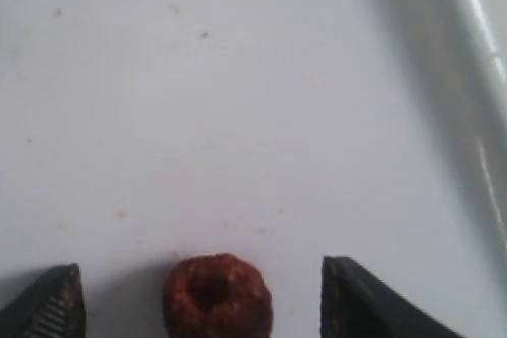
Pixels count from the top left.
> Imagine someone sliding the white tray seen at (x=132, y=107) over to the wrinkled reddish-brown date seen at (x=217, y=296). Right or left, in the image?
right
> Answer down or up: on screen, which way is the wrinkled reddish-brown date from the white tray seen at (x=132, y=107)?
down
